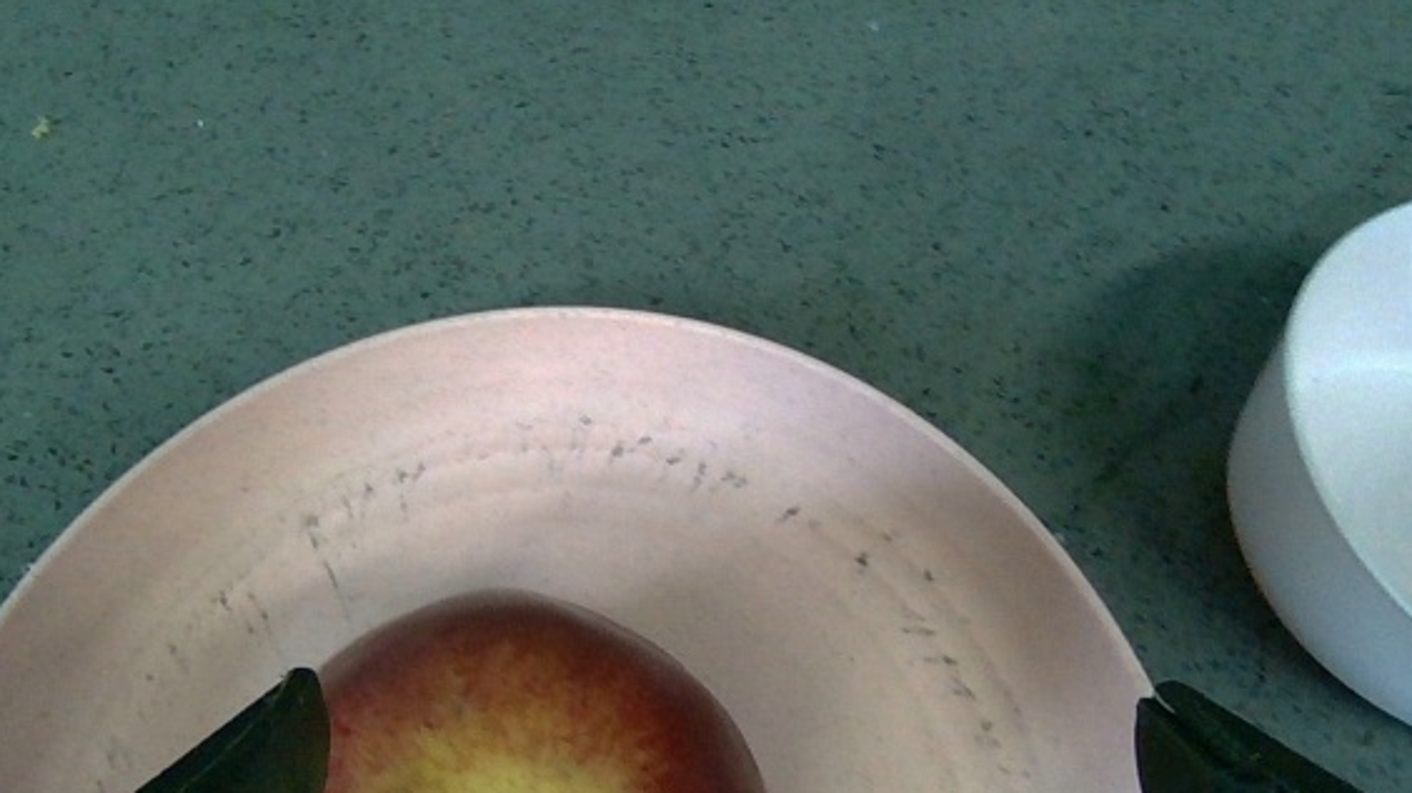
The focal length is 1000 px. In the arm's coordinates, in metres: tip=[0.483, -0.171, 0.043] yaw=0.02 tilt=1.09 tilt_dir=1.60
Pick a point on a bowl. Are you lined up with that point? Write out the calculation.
Bowl: pixel (1348, 388)
Where the gripper would land, going straight down: (702, 791)
Gap right in the image ≈ 0.156 m
Gap up in the image ≈ 0.110 m
Image right, in the arm's axes = (cos(yaw), sin(yaw)) = (cos(0.02), sin(0.02)) = (1.000, 0.020)
Image up, in the arm's axes = (-sin(yaw), cos(yaw)) = (-0.020, 1.000)
Move = gap right · image right + gap up · image up = 0.156 · (1.000, 0.020) + 0.110 · (-0.020, 1.000) = (0.154, 0.113) m
Goal = tip + move = (0.483, -0.171) + (0.154, 0.113) = (0.637, -0.058) m
Length of the move = √(0.154² + 0.113²) = 0.191 m
Lined up (within 0.02 m)? 0.191 ≥ 0.02, so no
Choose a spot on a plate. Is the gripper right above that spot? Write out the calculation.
Plate: pixel (930, 686)
Where the gripper would land, going straight down: (702, 791)
Gap right in the image ≈ 0.051 m
Gap up in the image ≈ 0.040 m
Image right, in the arm's axes = (cos(yaw), sin(yaw)) = (cos(0.02), sin(0.02)) = (1.000, 0.020)
Image up, in the arm's axes = (-sin(yaw), cos(yaw)) = (-0.020, 1.000)
Move = gap right · image right + gap up · image up = 0.051 · (1.000, 0.020) + 0.040 · (-0.020, 1.000) = (0.050, 0.041) m
Goal = tip + move = (0.483, -0.171) + (0.050, 0.041) = (0.533, -0.130) m
Length of the move = √(0.050² + 0.041²) = 0.065 m
Lined up (within 0.02 m)? 0.065 ≥ 0.02, so no
